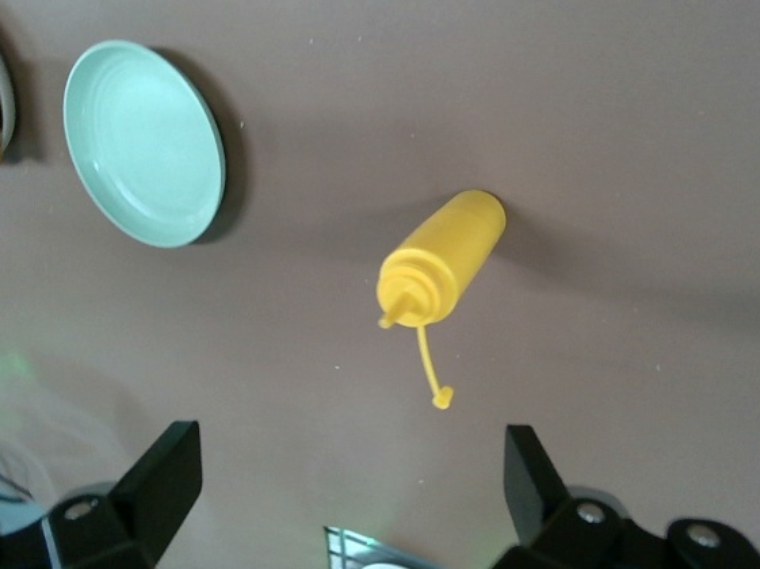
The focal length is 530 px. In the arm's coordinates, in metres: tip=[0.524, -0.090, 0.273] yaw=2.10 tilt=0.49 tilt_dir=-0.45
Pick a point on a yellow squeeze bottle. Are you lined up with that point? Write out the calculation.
Yellow squeeze bottle: at (426, 274)
Spot straight below the gripper: (520, 201)
Offset right in the picture ≈ -0.024 m
Offset up in the picture ≈ -0.003 m
Picture right, in the arm's axes = (cos(yaw), sin(yaw)) = (cos(2.10), sin(2.10)) = (-0.505, 0.863)
Picture up, in the arm's axes = (-sin(yaw), cos(yaw)) = (-0.863, -0.505)
Move = offset right × picture right + offset up × picture up = -0.024 × (-0.505, 0.863) + (-0.003) × (-0.863, -0.505) = (0.015, -0.019) m
Goal = tip + move = (0.524, -0.090) + (0.015, -0.019) = (0.539, -0.109) m
Distance to move = √(0.015² + (-0.019)²) = 0.024 m
Lined up (within 0.02 m)? 0.024 ≥ 0.02, so no
